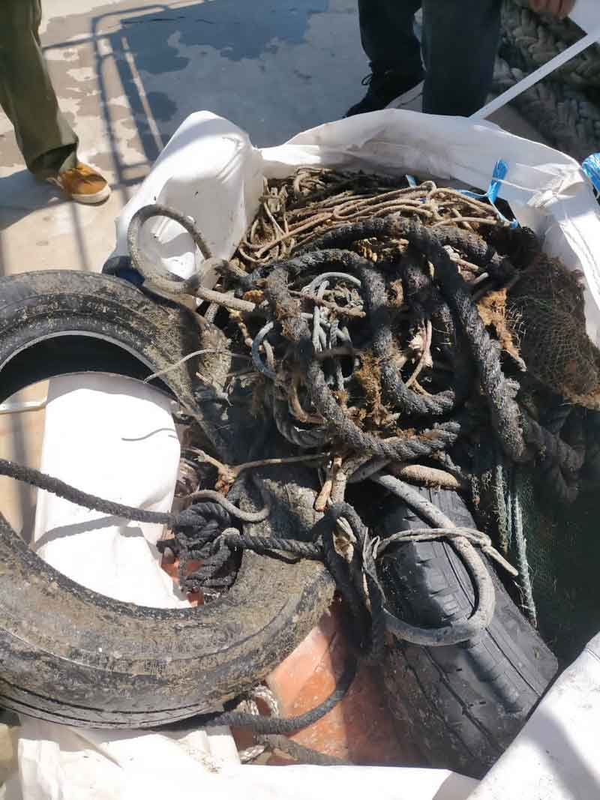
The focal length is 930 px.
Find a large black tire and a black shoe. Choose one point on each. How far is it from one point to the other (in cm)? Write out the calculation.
Large black tire: at (465, 673), depth ≈ 141.3 cm
Black shoe: at (383, 91), depth ≈ 253.1 cm
Gap in the image plane ≈ 125.3 cm
Depth gap = 253.1 - 141.3 = 111.8 cm
Distance = √(gap in the image plane² + depth gap²) = √(125.3² + 111.8²) = 167.9 cm
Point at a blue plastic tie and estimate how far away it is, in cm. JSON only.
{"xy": [493, 190], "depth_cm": 176.3}
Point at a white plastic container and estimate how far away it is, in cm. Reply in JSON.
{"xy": [198, 193], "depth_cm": 180.6}
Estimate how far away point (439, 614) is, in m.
1.423
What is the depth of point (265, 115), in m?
2.756
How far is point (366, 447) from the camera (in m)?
1.489
